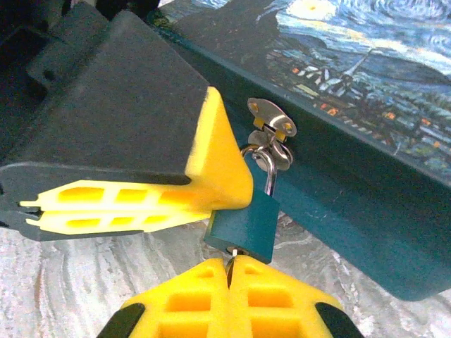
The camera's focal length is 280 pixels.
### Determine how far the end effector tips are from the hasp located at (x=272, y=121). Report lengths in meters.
roughly 0.06 meters

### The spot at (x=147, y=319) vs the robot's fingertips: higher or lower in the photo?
lower

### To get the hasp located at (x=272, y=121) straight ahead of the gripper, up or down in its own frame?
up

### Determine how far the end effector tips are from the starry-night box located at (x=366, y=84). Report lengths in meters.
roughly 0.08 meters

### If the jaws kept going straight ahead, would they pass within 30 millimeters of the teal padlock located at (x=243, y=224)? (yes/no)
yes

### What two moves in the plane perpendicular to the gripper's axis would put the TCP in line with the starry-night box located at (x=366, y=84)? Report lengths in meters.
right 0.05 meters, up 0.06 meters

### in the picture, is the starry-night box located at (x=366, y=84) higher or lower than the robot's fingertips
higher

